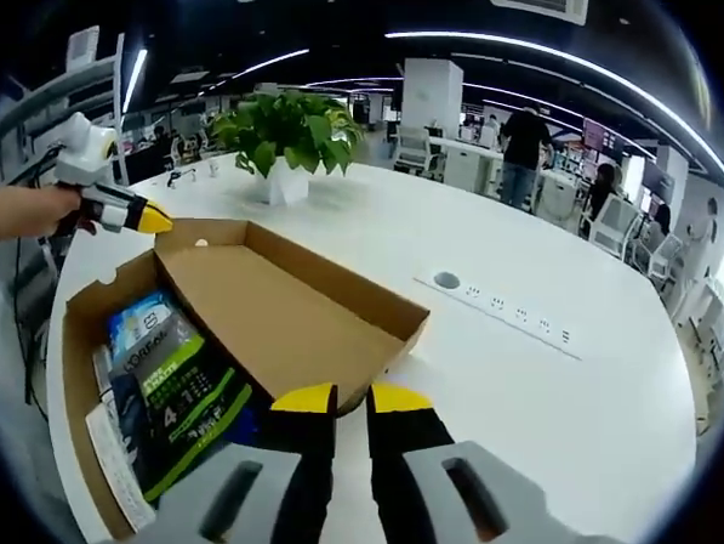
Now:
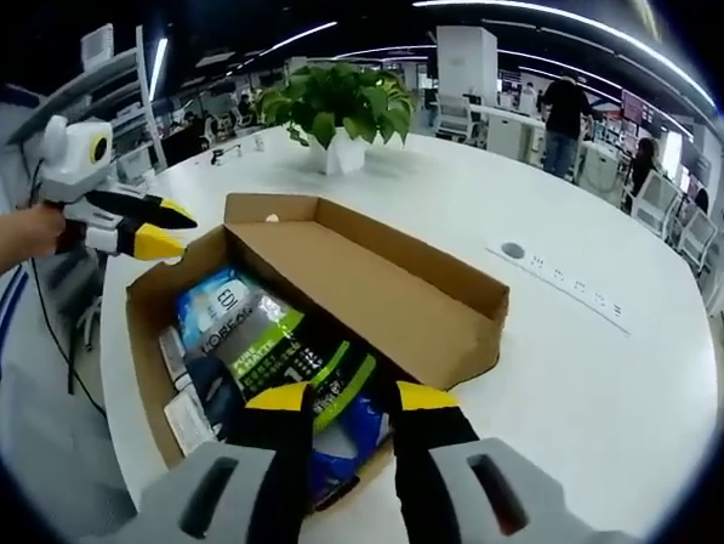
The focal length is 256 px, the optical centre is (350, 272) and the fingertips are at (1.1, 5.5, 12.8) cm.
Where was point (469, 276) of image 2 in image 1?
[389, 301]
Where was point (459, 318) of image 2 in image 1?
[372, 345]
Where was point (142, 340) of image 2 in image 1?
[75, 353]
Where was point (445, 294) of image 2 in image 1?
[362, 319]
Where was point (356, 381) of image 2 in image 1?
[234, 407]
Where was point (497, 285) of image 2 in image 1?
[418, 310]
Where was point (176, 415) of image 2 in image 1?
[94, 425]
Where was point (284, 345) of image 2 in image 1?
[185, 368]
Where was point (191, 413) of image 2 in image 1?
[105, 424]
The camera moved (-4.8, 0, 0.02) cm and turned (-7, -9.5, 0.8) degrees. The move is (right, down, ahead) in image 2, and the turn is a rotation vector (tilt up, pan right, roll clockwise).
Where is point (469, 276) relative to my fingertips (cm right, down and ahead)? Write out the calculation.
Match in image 1: (389, 301)
Lens distortion: too large to triangulate
Estimated depth: about 24.8 cm
Right of the camera: about 12.6 cm
Down from the camera: about 0.4 cm
Offset = (right, down, depth) - fingertips = (12.6, 0.4, 24.8) - (1.1, 5.5, 12.8) = (11.5, -5.1, 12.0) cm
Between the fingers? no
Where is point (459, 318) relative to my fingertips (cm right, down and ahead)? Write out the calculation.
Match in image 1: (372, 345)
Lens distortion: too large to triangulate
Estimated depth: about 22.0 cm
Right of the camera: about 10.1 cm
Down from the camera: about 4.3 cm
Offset = (right, down, depth) - fingertips = (10.1, 4.3, 22.0) - (1.1, 5.5, 12.8) = (9.0, -1.2, 9.2) cm
Between the fingers? no
